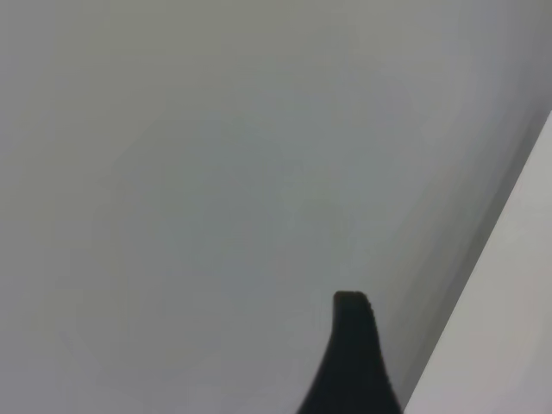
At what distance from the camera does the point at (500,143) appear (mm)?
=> Around 830 mm.
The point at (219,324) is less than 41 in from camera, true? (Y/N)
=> Y
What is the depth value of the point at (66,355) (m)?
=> The camera is 0.501 m from the point at (66,355).
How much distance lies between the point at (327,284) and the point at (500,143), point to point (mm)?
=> Somewhere around 384 mm.
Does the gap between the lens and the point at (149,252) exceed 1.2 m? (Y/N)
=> N
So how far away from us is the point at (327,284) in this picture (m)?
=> The point at (327,284) sits about 0.663 m away.
